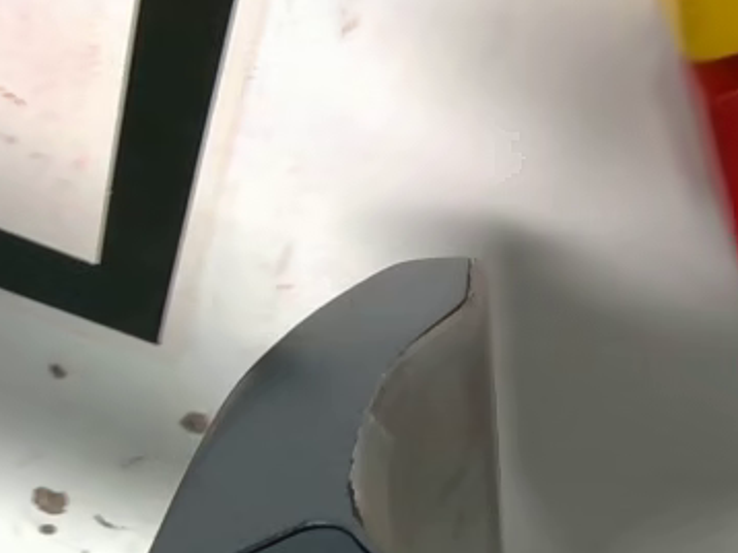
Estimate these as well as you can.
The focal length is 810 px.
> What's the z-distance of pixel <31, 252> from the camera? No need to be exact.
Approx. 0.21 meters.
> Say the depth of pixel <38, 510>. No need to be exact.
Approx. 0.26 meters.
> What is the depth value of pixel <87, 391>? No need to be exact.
Approx. 0.23 meters.
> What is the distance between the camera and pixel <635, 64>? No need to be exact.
Approx. 0.15 meters.
